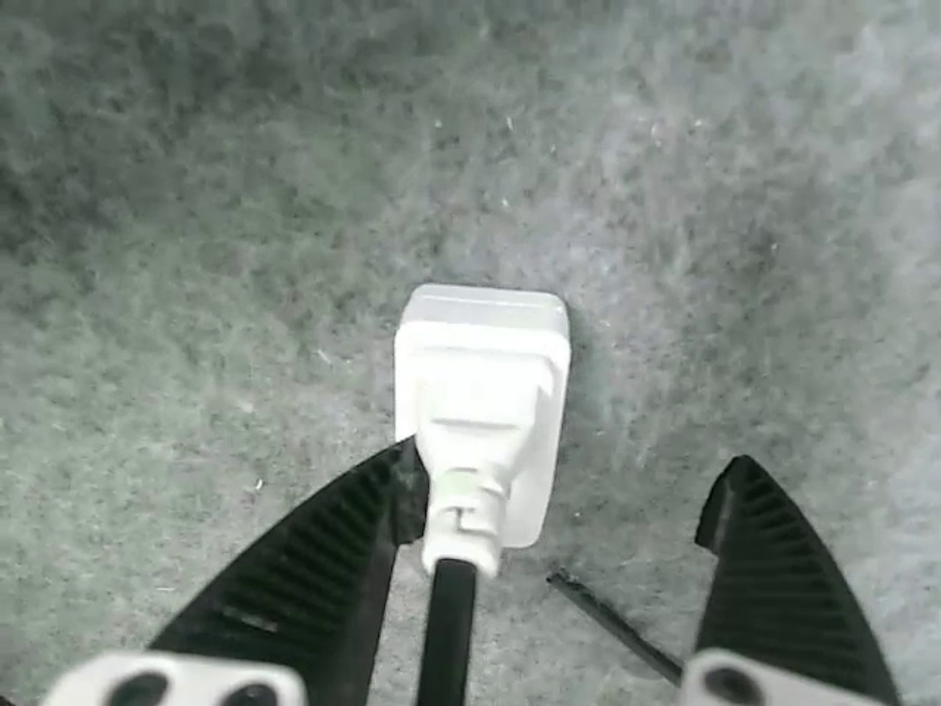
### I'd like the real length of the white plug located at <481, 353>, please. Measure in centimeters.
End to end, the white plug located at <481, 353> spans about 5 cm.

### Let's figure out how wide the white plug located at <481, 353> is. Measure in centimeters.
Width-wise, the white plug located at <481, 353> comes in at 3 cm.

### What is the distance between the camera and the white plug located at <481, 353> in centimeters?
In camera coordinates, the white plug located at <481, 353> has a depth of 11 cm.

